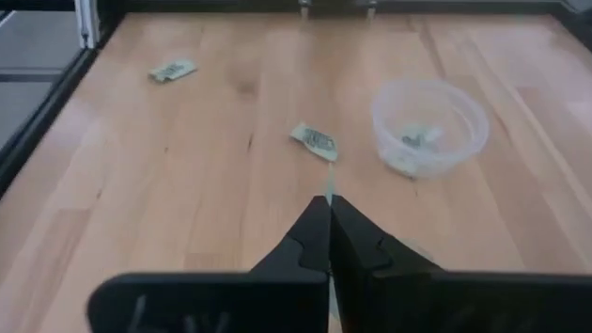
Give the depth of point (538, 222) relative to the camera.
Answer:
27 centimeters
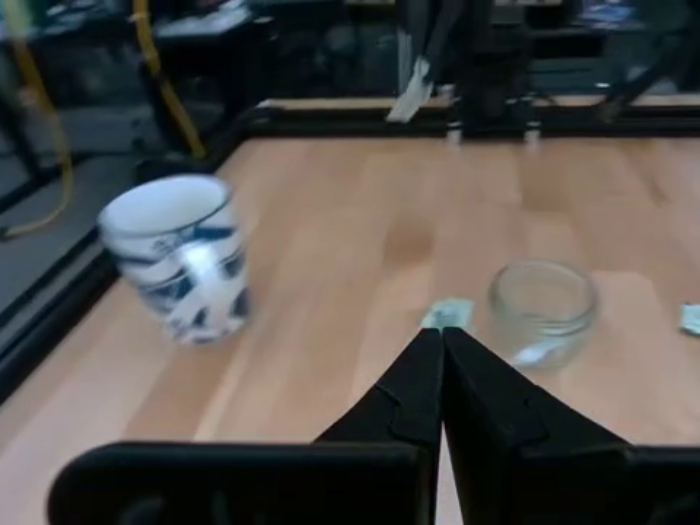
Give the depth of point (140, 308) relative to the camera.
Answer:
42 centimeters
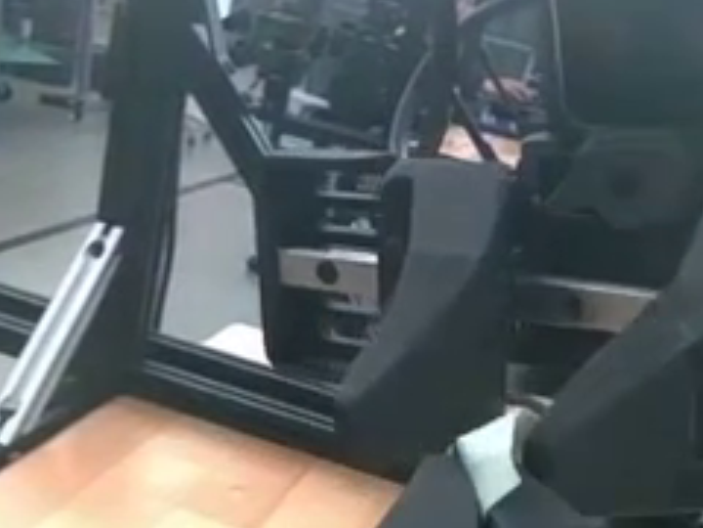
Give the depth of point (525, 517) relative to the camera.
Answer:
9 centimeters
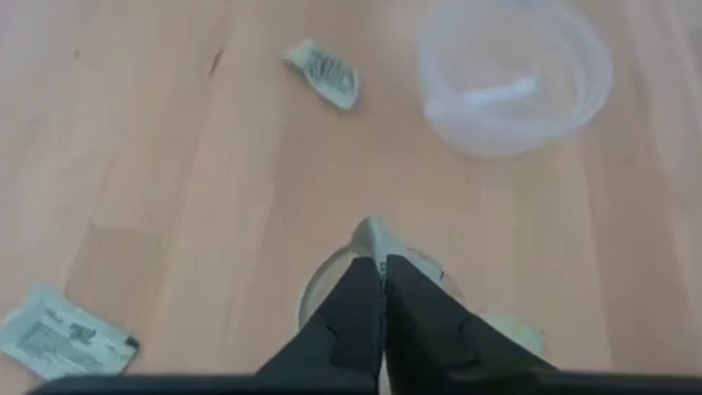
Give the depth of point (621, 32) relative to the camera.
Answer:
36 centimeters
